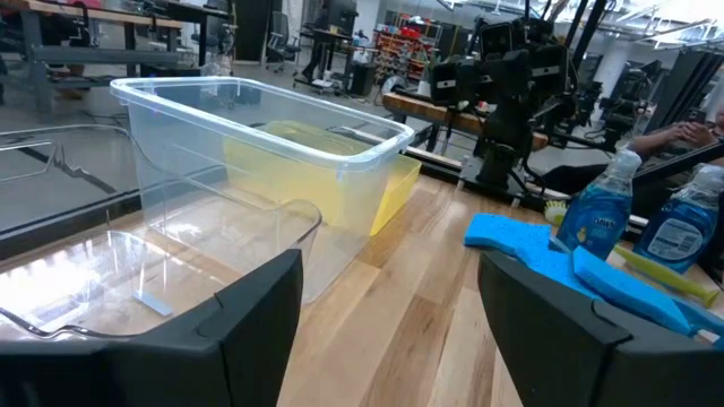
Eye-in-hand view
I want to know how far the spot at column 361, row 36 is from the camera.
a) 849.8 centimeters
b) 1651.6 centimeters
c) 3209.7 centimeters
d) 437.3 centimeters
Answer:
d
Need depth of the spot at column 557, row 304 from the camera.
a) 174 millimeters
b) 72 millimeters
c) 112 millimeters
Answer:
b
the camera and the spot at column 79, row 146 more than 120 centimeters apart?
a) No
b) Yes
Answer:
b
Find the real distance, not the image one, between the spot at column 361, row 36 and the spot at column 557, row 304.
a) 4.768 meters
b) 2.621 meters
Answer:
a
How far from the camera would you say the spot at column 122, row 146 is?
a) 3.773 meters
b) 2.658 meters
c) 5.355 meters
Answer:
b
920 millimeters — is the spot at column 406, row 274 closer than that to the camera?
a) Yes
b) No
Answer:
a
